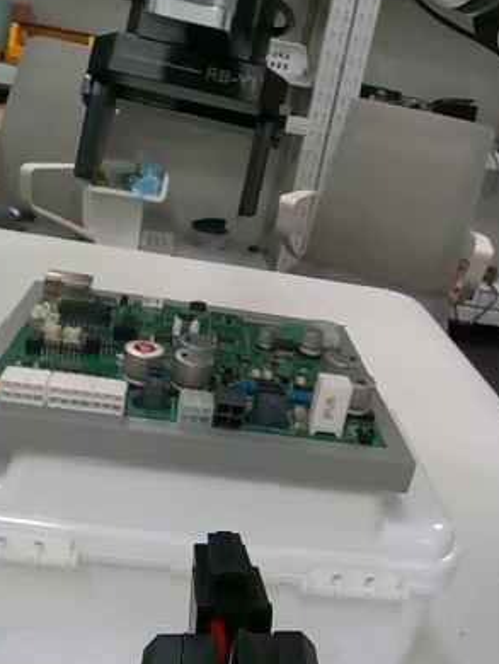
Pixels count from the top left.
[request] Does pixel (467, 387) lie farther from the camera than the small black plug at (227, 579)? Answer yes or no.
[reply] yes
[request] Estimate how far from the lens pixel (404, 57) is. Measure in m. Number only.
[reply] 2.773
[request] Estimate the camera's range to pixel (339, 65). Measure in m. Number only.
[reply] 2.421
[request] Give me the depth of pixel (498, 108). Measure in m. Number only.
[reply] 2.885
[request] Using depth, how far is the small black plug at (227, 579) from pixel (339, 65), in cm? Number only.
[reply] 253.4
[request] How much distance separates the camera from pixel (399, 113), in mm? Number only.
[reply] 1893
